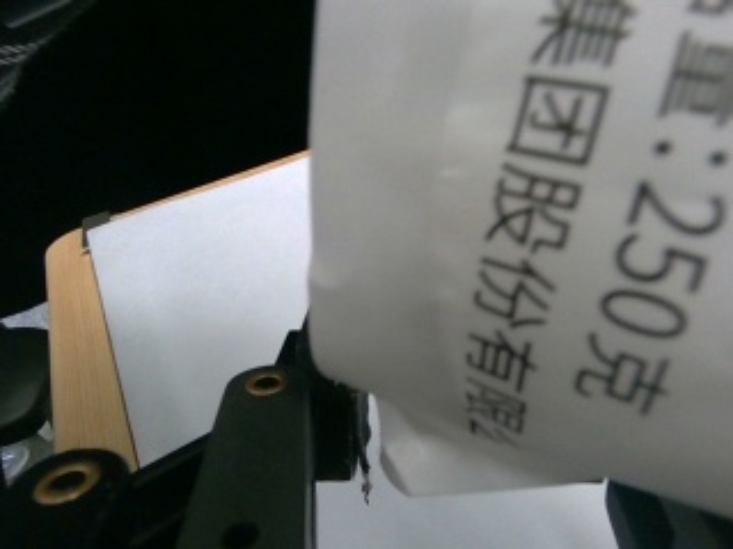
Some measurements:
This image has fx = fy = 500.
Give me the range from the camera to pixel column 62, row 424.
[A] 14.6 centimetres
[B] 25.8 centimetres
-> B
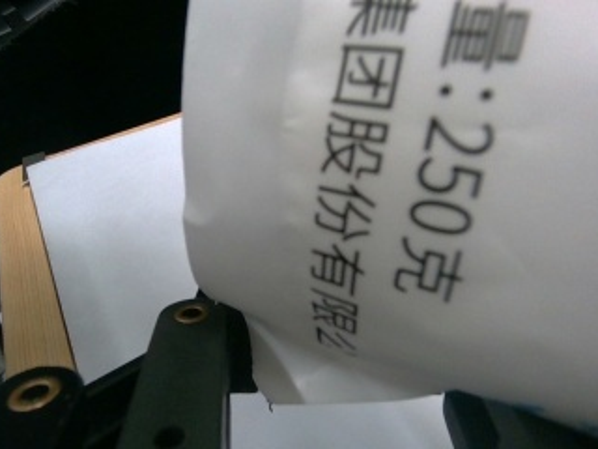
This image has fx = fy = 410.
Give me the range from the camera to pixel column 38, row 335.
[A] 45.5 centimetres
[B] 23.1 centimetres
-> B
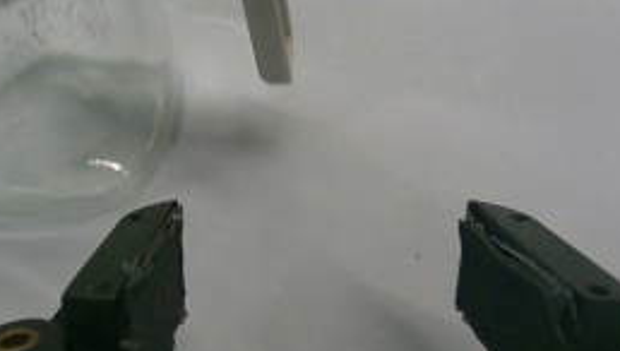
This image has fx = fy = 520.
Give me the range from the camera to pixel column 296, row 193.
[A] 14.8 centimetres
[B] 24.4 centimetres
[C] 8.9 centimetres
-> A
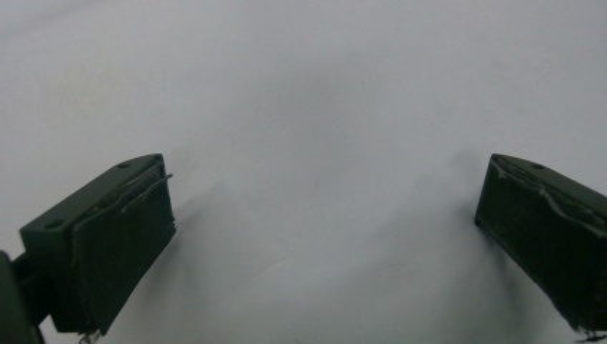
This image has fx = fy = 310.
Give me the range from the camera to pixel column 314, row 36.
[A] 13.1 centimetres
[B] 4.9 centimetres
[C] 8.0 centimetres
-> A
